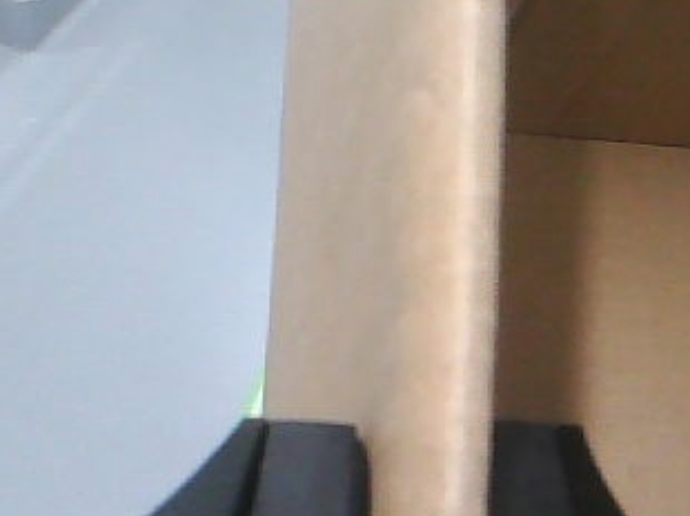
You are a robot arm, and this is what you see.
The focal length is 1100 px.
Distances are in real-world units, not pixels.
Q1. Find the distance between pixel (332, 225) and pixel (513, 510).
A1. around 6.9 cm

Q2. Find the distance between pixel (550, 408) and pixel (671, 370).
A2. around 4.4 cm

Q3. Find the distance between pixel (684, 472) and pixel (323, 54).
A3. around 20.1 cm

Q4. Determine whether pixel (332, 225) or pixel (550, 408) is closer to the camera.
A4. pixel (332, 225)

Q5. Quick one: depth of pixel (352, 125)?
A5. around 14.9 cm

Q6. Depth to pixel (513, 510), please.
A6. around 9.7 cm

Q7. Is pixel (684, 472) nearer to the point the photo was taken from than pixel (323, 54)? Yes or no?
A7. no

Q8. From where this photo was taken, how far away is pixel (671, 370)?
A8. around 34.8 cm

